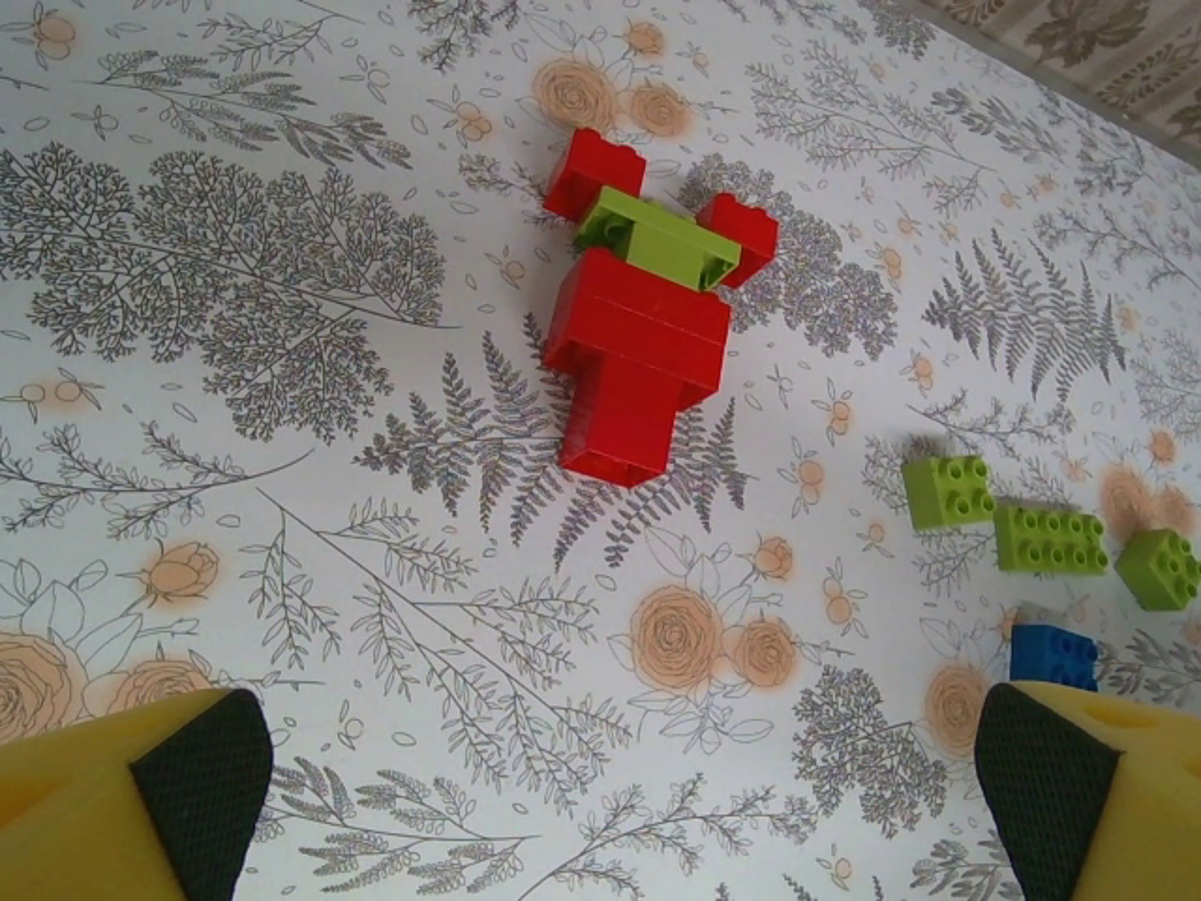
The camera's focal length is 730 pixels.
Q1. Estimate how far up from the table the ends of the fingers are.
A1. Approximately 17.4 centimeters

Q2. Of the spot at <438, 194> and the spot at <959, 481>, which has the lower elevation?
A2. The spot at <438, 194>

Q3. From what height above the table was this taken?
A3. Approximately 26.6 centimeters

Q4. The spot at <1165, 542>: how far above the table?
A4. Approximately 2.0 centimeters

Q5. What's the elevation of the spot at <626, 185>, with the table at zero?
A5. Approximately 3.1 centimeters

